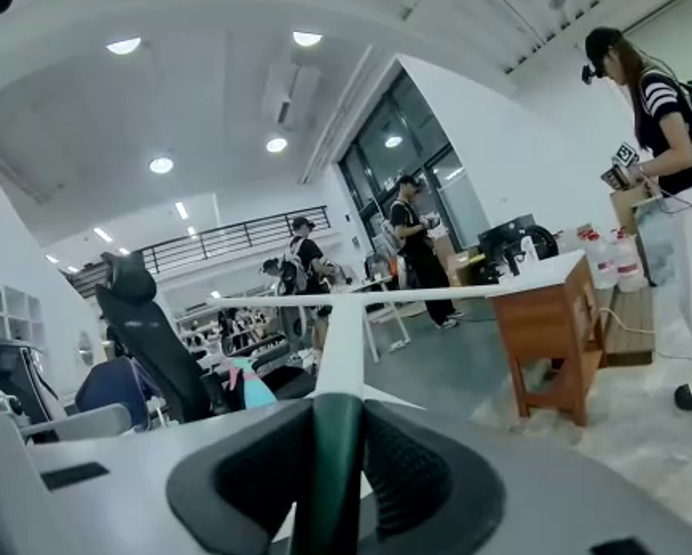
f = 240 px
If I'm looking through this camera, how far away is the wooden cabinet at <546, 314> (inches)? approx. 35.4 in
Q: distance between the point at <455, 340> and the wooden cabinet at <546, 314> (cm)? approx. 122.9 cm
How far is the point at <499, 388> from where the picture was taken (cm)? approx. 106.2 cm
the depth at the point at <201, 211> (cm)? approx. 592.8 cm
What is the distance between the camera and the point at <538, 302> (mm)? approx. 922 mm
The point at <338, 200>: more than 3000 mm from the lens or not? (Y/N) Y
